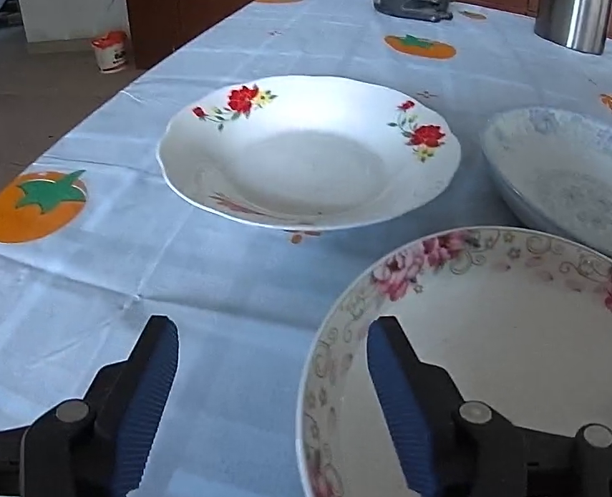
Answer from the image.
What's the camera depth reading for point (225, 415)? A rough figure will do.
About 16 centimeters.
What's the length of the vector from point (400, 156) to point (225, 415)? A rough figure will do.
About 19 centimeters.
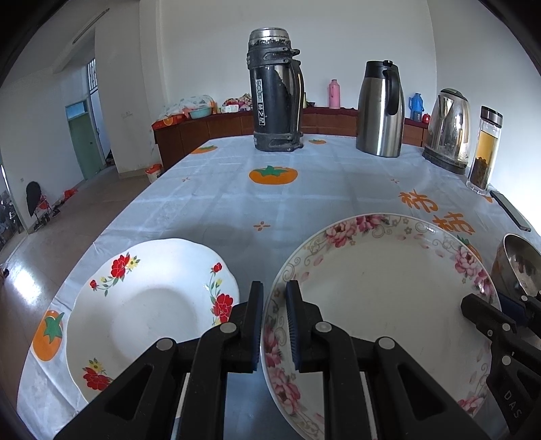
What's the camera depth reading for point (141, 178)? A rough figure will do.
About 284 centimeters.
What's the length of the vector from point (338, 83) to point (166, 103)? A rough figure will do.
About 226 centimeters.
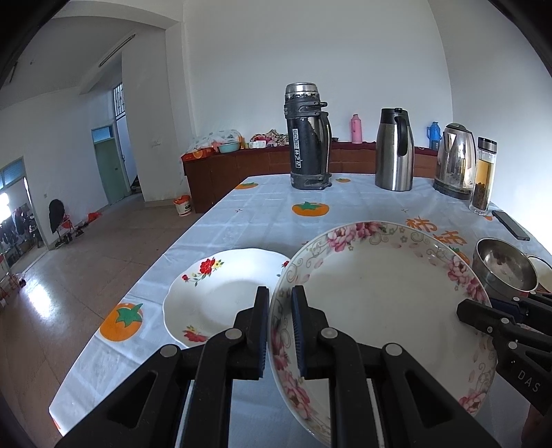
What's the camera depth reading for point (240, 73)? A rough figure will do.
About 213 centimeters.
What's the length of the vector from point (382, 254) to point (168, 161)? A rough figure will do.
About 360 centimeters.
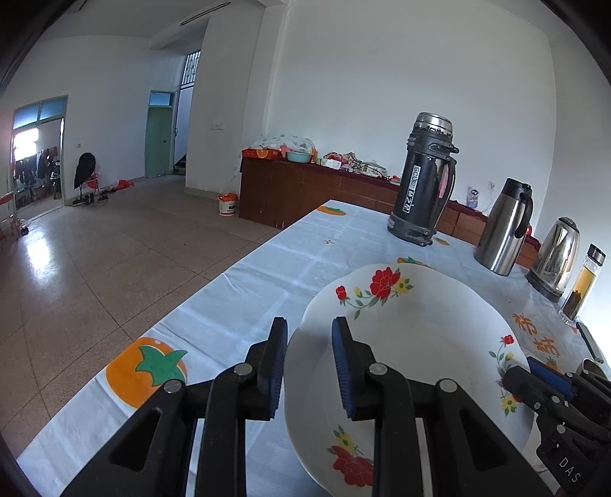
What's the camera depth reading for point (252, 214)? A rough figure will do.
About 273 centimeters.
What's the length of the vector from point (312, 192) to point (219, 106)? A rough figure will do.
About 208 centimeters.
